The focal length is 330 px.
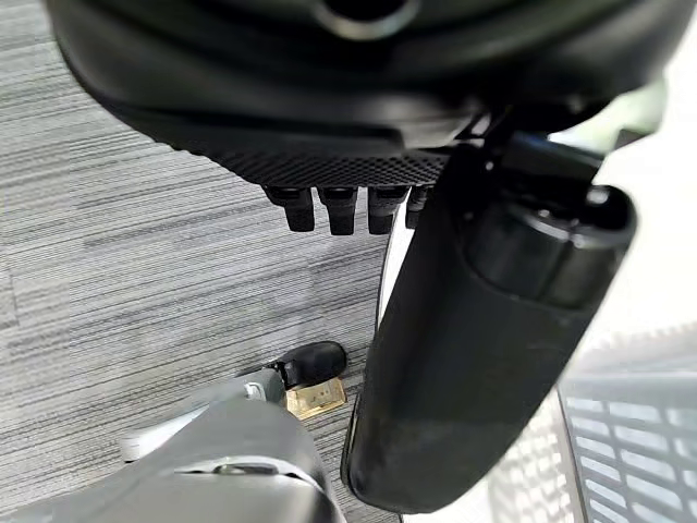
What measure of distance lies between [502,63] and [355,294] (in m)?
0.615

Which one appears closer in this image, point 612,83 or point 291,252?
point 612,83

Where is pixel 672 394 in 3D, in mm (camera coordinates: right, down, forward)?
(156, 61, 167)

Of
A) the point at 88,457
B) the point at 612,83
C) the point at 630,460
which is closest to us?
the point at 612,83

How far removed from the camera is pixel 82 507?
9.0cm

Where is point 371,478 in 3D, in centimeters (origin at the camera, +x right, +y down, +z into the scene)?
(0.2, 4.9, 8.0)

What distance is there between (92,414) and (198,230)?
35.8 cm

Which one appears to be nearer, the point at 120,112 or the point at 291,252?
the point at 120,112

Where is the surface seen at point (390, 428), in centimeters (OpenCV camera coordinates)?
(0.5, 3.1, 6.7)

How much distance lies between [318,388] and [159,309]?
319mm

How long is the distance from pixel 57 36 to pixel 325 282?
1.978 feet

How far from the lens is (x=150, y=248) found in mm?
610

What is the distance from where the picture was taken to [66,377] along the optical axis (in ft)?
1.824

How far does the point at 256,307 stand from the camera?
0.618 metres

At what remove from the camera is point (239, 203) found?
65.2 cm

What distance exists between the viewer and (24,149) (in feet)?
1.993

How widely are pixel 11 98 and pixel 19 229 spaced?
0.274 m

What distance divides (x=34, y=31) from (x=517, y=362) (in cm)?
106.8

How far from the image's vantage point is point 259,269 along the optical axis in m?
0.632

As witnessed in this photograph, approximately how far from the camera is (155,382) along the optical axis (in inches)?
22.54

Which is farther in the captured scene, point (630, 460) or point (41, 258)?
point (41, 258)

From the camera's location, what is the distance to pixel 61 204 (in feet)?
1.971

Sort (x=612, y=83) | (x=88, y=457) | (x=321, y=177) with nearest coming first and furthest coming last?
(x=612, y=83)
(x=321, y=177)
(x=88, y=457)
